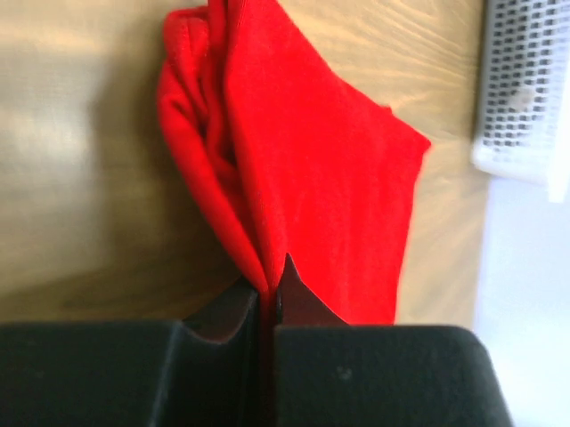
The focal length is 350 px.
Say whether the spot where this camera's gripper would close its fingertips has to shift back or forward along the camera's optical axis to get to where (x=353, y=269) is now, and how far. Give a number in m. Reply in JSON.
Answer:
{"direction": "forward", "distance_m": 0.072}

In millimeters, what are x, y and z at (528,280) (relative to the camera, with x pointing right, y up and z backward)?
(442, -114, -632)

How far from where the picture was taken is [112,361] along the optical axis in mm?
31

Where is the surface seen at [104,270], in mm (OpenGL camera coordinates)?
(-66, -19, -126)

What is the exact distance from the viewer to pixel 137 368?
0.101ft

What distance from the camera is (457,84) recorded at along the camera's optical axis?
38.2cm

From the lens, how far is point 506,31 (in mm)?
416

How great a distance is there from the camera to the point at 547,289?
0.62 meters

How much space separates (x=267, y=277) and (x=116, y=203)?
0.207 feet

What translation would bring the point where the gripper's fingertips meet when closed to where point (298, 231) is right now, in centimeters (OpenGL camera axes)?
(1.2, 1.0, -2.7)

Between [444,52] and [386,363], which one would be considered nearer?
[386,363]

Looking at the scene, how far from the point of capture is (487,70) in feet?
1.44

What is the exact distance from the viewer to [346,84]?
0.21 m

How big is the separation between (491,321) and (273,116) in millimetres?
724

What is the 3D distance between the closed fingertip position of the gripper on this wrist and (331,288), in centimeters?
6.0

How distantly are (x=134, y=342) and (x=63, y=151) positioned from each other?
0.10m

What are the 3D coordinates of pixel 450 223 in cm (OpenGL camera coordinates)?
(20.0, -0.6, -42.7)

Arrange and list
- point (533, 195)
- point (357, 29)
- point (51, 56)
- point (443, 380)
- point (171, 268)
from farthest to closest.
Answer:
point (533, 195) > point (357, 29) > point (171, 268) > point (51, 56) > point (443, 380)

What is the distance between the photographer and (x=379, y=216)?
248mm

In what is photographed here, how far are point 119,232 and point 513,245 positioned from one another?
69.1cm

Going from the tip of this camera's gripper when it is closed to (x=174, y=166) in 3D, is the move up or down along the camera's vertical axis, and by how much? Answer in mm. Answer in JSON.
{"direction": "up", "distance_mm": 37}

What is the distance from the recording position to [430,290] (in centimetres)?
40.5

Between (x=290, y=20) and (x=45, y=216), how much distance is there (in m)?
0.14

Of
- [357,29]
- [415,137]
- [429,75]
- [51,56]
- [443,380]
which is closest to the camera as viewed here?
[443,380]

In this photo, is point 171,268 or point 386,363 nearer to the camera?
point 386,363

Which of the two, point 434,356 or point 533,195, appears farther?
point 533,195
